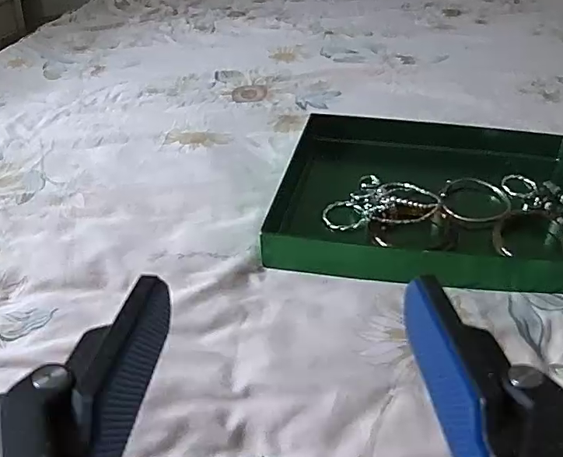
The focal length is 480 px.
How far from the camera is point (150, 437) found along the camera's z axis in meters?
0.263

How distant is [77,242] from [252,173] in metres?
0.189

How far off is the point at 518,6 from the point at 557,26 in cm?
21.2

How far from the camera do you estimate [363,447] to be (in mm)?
254

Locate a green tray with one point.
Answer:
(439, 271)

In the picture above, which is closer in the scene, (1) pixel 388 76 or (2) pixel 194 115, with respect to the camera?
(2) pixel 194 115

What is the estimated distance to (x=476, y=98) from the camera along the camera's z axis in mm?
624

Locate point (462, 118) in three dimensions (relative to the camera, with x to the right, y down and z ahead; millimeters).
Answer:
(233, -137, 572)

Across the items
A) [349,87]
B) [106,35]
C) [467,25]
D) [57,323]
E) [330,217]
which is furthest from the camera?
[106,35]

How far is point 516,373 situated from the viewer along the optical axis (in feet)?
0.264

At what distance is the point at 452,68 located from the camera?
72.4cm

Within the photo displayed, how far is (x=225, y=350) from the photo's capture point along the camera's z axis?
316 millimetres

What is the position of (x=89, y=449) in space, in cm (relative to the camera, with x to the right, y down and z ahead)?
(-3.2, 3.8, 7.0)

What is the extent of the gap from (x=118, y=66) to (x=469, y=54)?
0.654 metres

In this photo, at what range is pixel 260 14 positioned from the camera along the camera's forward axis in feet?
3.645

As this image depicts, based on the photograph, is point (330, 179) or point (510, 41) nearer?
point (330, 179)

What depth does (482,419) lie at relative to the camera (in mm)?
74

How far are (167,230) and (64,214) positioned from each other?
118 mm
